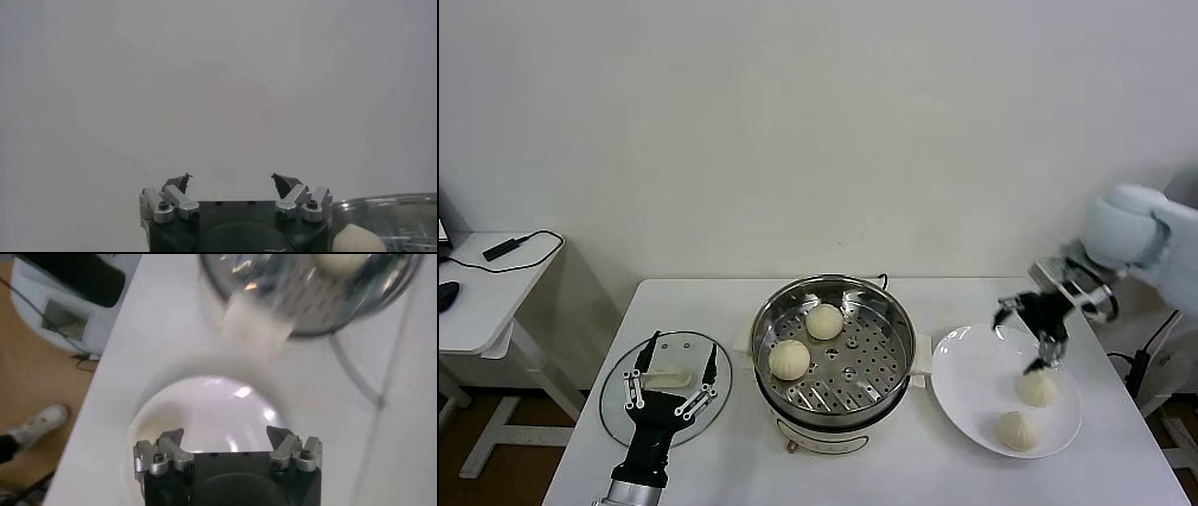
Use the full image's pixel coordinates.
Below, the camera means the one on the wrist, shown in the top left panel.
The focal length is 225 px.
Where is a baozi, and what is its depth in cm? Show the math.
Position in the image: (356, 239)
Opposite edges: (335, 238), (379, 238)
Size in pixels = 379 - 335 = 44 px
Actual size: about 6.8 cm
Depth = focal length * actual size / size in pixels = 225 * 6.8 / 44 = 34.8 cm
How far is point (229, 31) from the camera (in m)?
0.562
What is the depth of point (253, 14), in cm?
57.5
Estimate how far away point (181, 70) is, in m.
0.547
